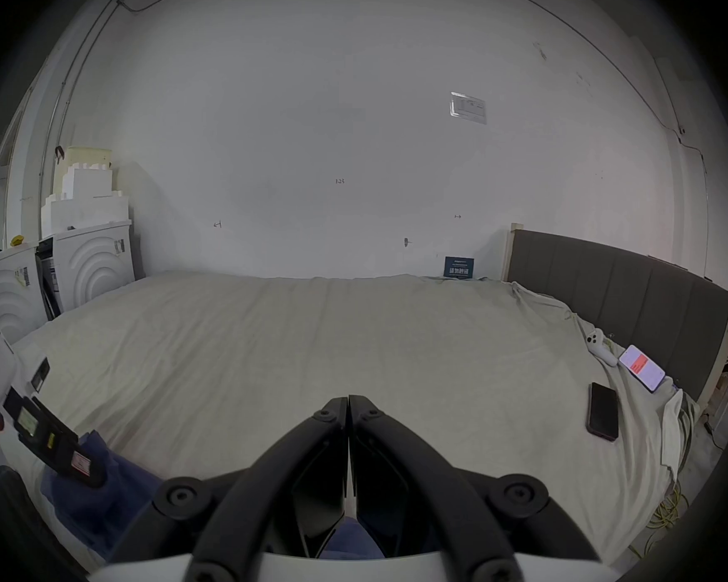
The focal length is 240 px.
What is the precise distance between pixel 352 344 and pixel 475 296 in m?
0.573

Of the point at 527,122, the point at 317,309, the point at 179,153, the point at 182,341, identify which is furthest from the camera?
the point at 527,122

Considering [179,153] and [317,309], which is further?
[179,153]

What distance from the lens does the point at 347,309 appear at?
0.699m

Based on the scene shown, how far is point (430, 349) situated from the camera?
502 millimetres

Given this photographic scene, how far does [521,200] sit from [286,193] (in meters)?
1.293

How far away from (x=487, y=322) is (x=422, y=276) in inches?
23.24

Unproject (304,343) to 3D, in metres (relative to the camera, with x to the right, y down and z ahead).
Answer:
(-0.130, 0.115, 0.501)

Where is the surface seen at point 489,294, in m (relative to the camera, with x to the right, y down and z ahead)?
(0.515, 0.011, 0.885)

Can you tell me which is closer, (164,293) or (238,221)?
(164,293)

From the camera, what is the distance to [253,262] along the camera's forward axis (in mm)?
1120

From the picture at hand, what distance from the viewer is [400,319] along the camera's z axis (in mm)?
654

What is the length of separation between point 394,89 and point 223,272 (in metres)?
1.312

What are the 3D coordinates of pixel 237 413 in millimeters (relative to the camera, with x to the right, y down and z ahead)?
(-186, 182, 288)

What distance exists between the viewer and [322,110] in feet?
3.041

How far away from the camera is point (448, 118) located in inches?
38.48

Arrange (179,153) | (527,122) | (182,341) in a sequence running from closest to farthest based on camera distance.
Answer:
(182,341), (179,153), (527,122)

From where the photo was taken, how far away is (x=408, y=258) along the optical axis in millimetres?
1181

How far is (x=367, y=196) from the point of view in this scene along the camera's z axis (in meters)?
1.077

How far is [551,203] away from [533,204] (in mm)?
177

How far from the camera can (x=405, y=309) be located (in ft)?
2.359

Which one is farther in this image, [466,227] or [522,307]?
[466,227]

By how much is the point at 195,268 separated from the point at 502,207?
5.740ft
